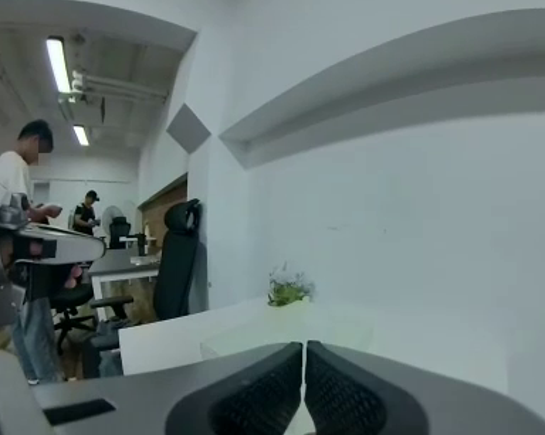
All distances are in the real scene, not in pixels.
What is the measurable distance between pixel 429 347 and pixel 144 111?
510.1 cm

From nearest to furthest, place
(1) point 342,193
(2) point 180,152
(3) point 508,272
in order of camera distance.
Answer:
(3) point 508,272 → (1) point 342,193 → (2) point 180,152

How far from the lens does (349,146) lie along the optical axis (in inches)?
24.78

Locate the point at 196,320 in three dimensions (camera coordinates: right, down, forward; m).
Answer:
(-0.242, 0.311, 0.613)

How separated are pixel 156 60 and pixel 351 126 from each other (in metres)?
3.327

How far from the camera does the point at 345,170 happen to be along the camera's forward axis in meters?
0.640

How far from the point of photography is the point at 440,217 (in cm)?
41.0

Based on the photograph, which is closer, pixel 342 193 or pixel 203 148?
pixel 342 193

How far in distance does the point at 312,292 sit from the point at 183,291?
0.546 meters

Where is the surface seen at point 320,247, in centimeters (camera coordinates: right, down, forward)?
(16.0, 10.1, 70.9)

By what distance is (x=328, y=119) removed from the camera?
0.701m

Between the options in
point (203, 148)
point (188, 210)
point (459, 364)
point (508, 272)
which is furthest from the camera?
point (203, 148)

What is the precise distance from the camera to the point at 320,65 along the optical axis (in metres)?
0.519

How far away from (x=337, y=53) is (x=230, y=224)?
84.8cm

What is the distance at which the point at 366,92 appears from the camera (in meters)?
0.580

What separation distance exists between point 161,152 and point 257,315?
2661 mm

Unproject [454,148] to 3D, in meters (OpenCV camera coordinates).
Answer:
(0.416, -0.176, 0.385)

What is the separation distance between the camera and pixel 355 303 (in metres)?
0.583

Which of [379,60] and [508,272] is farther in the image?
[379,60]

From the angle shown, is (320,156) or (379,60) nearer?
(379,60)

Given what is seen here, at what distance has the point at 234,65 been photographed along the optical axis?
3.142 feet

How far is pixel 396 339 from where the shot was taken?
0.465 m

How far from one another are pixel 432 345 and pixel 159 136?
3.505 meters
